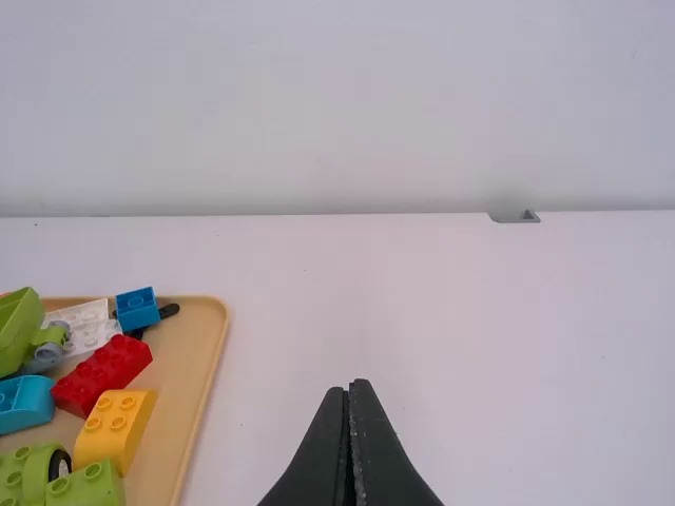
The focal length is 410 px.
How far do the fingertips need to slide left or right to match up with the hollow rectangular yellow plastic block at (111, 434), in inches? No need to be exact.
Answer: 6 in left
How far away is the round black wheel at (59, 463) from the hand's fingertips, in inches? No need to be exact.
Answer: 10 in
up or down in the cam view to aim at the hollow rectangular yellow plastic block at (111, 434)
Answer: down
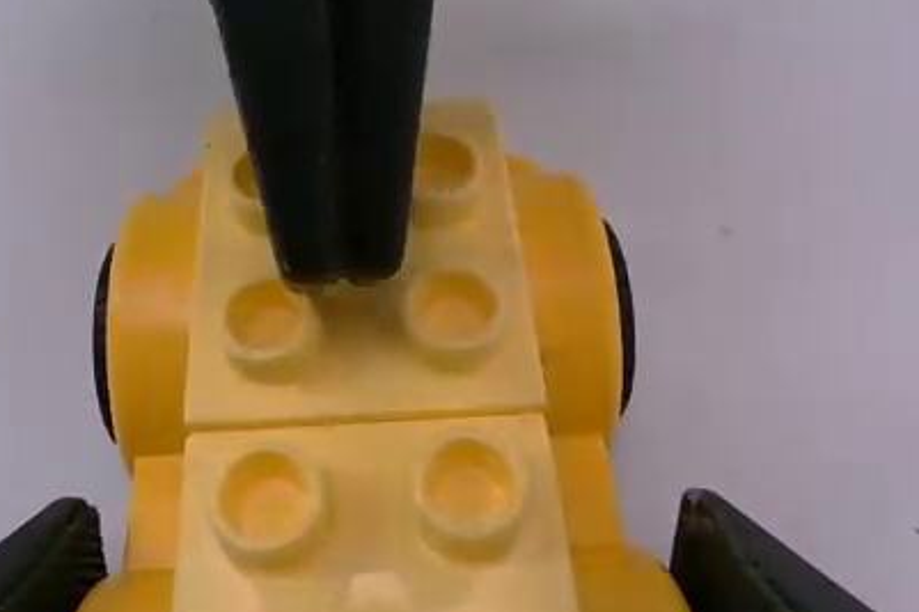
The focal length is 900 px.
How far away is the block at (372, 597) from the hand's fingertips, in inches? No need to be exact.
Answer: 1 in
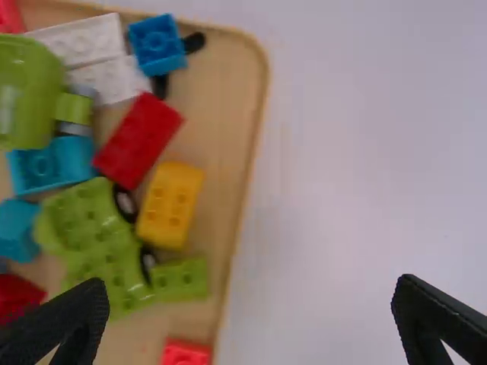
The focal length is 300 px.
How far away is the yellow studded plastic block at (171, 195) from the hand's fingertips, in inches? No need to be exact.
Answer: 5 in
